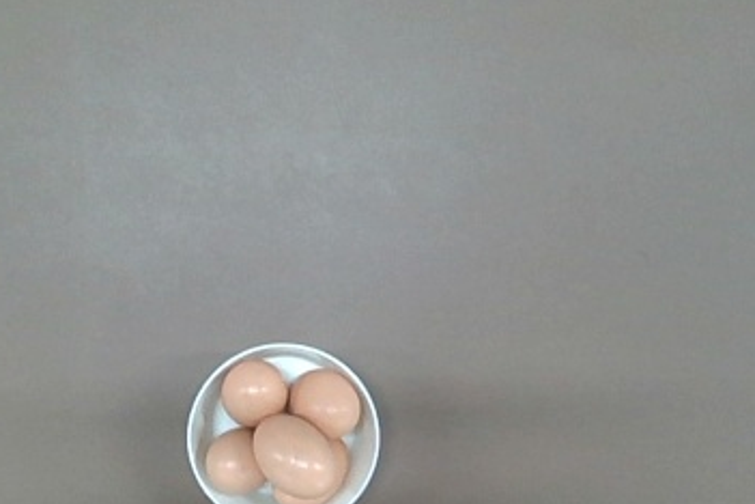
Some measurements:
Query: Which half of the picture (left or right) would you mask so that the part of the bowl at 207,421 disappears?
Result: left
Query: If the bowl at 207,421 and the egg at 254,386 were each packed in a box cut exactly to size, which box would the egg at 254,386 go into, the bigger box or the smaller box?
Result: the smaller box
Query: If this photo were rotated 360 degrees, which side would the bowl at 207,421 be on, right or left?
Result: left
